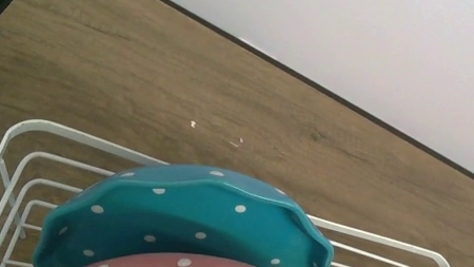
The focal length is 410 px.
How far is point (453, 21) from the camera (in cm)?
55.0
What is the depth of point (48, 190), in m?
0.361
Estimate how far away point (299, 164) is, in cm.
54.0
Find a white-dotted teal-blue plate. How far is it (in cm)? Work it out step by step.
Pixel: (194, 209)
Edge pixels: (46, 218), (325, 238)
Size in pixels = sqrt((325 - 46)^2 + (238 - 218)^2) = 280 px
Physical size ≈ 16.4 cm
Depth = focal length * physical size / size in pixels = 410 * 16.4 / 280 = 24.0 cm
